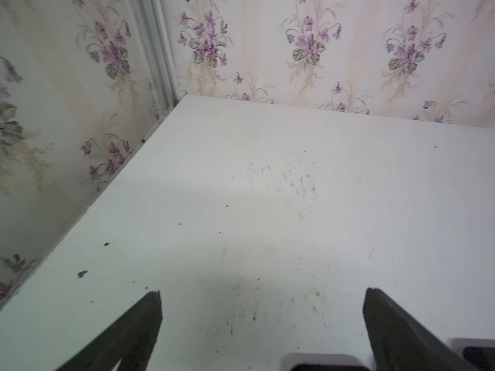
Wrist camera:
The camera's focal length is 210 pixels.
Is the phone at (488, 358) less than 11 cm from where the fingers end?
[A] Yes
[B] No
B
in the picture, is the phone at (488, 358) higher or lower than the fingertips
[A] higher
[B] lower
B
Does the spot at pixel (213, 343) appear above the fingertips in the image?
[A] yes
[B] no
B
